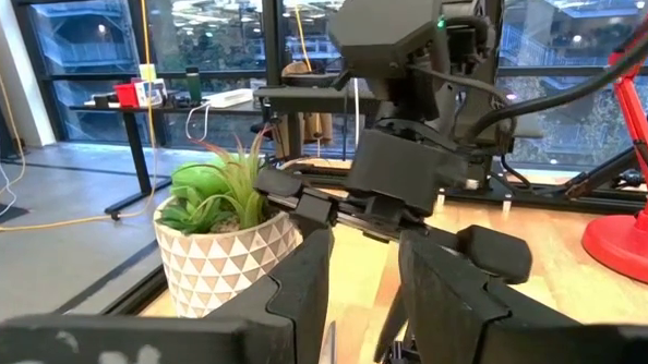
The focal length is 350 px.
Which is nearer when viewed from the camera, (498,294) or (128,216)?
(498,294)

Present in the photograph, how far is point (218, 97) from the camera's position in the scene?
2.117 meters

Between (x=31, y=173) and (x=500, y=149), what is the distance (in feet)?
13.559

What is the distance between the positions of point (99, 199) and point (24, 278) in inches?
39.90

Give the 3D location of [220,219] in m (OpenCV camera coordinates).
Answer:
(-0.092, 0.034, 0.314)

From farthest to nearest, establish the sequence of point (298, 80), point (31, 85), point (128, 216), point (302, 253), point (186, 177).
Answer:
point (31, 85) → point (128, 216) → point (298, 80) → point (186, 177) → point (302, 253)

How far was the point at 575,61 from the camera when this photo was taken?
2.789 metres

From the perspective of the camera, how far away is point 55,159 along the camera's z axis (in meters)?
3.720

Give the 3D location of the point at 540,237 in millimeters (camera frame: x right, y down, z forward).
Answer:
(315, 80, 510)

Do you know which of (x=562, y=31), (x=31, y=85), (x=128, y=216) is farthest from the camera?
(x=31, y=85)

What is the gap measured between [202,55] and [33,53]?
6.422 ft

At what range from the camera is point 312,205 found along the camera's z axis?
240mm

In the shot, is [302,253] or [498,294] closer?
[498,294]

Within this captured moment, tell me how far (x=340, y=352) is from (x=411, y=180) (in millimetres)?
211

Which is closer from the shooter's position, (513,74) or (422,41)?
(422,41)

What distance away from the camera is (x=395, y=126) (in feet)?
0.758

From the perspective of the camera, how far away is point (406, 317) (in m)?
0.219

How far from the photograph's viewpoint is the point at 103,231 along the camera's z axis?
228.2 cm

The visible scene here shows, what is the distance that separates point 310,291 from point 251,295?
1.1 cm

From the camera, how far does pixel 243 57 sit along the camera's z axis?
337.6 centimetres

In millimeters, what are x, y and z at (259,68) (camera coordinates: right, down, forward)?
(-621, -1088, 3381)

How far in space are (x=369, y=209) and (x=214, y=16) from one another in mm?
3638

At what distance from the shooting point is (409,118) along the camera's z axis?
234 millimetres
